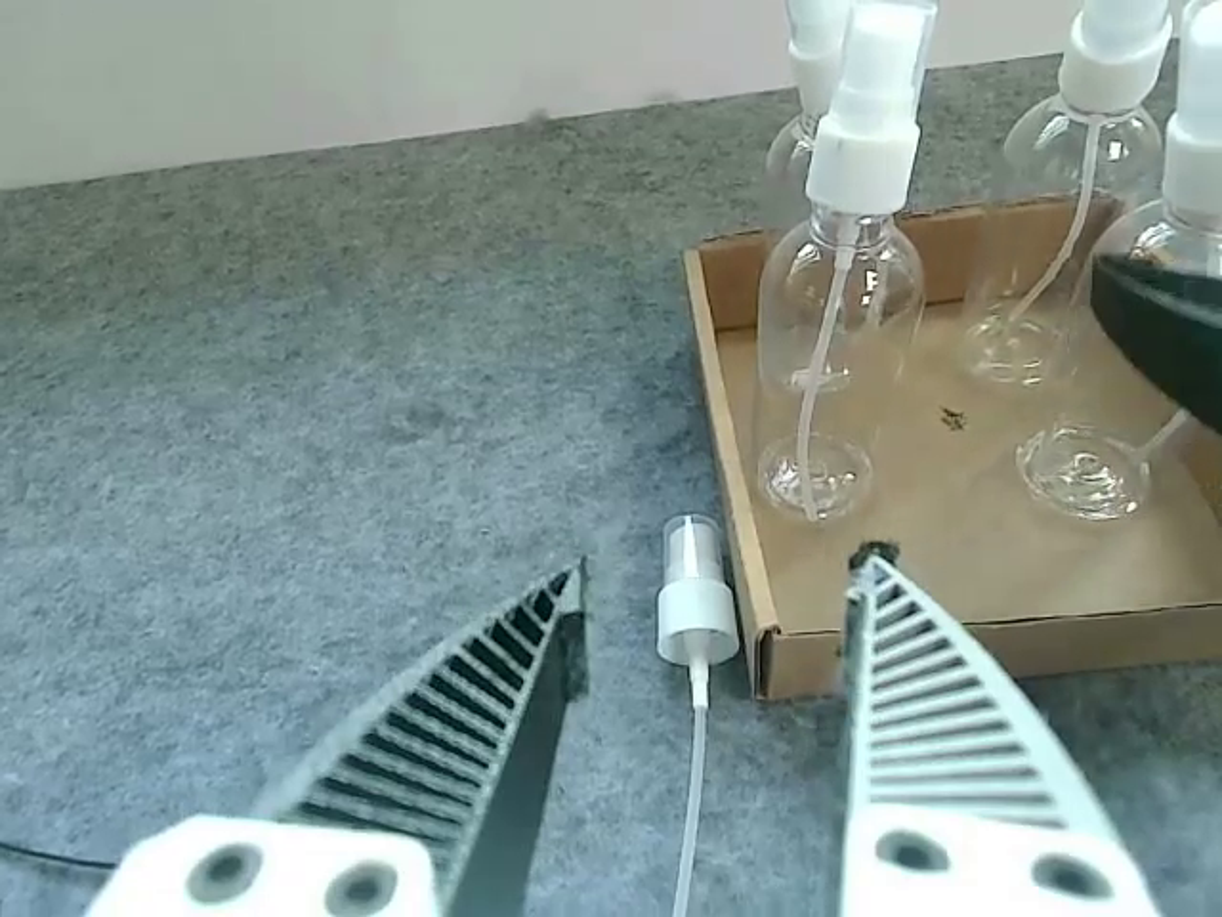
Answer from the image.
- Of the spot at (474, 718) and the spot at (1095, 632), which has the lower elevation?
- the spot at (1095, 632)
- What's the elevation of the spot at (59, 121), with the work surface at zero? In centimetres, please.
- 3.0 cm
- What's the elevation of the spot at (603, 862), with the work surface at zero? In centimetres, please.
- 0.0 cm
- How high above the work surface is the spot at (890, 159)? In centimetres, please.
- 12.1 cm
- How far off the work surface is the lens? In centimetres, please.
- 23.3 cm
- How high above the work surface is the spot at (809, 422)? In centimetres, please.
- 4.4 cm
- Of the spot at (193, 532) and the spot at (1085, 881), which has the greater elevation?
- the spot at (1085, 881)
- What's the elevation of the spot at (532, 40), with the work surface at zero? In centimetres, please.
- 3.8 cm
